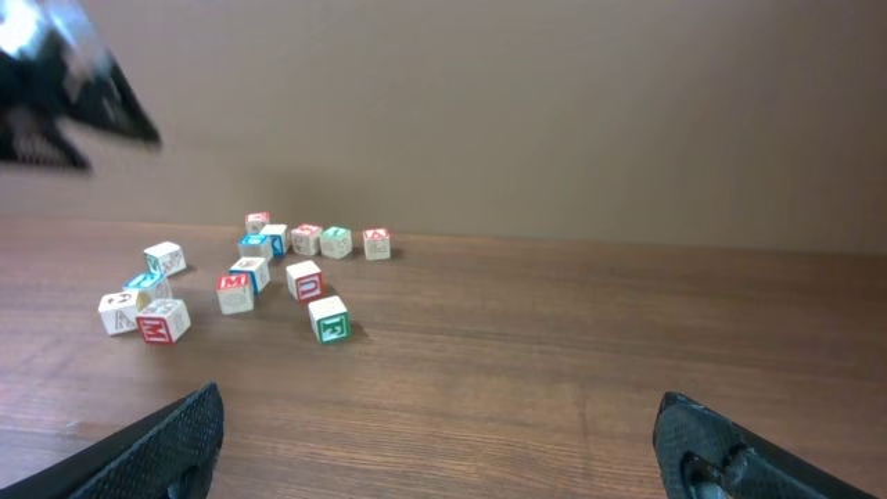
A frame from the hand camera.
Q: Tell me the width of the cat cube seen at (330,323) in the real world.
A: 3.2 cm
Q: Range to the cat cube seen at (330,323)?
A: 41.0 cm
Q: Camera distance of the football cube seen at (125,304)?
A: 41.9 cm
